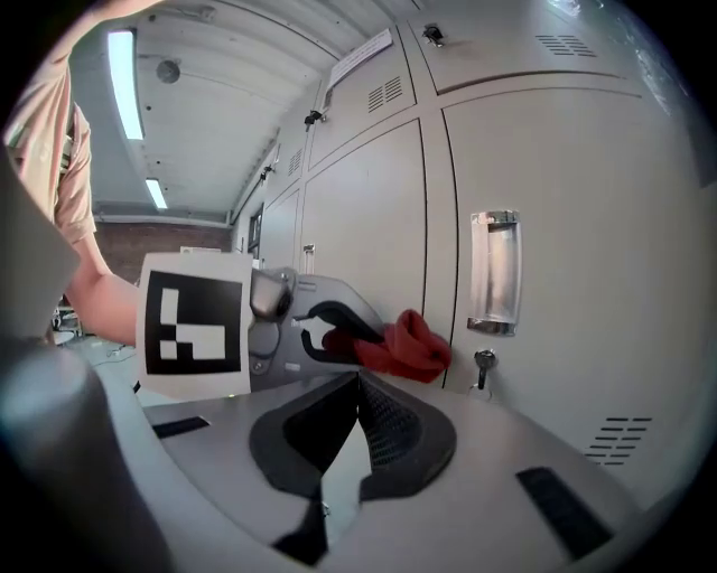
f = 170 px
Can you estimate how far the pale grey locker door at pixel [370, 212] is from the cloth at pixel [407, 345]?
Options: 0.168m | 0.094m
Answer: 0.168m
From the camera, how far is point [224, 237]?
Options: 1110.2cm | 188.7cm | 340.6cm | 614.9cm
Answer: 340.6cm
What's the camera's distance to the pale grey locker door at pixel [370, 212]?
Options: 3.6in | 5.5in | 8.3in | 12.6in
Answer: 8.3in
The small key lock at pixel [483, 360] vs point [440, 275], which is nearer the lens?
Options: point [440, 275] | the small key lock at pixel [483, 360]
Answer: the small key lock at pixel [483, 360]
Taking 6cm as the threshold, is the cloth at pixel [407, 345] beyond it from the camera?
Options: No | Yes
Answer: Yes
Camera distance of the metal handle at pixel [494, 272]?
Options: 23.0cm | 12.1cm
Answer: 12.1cm
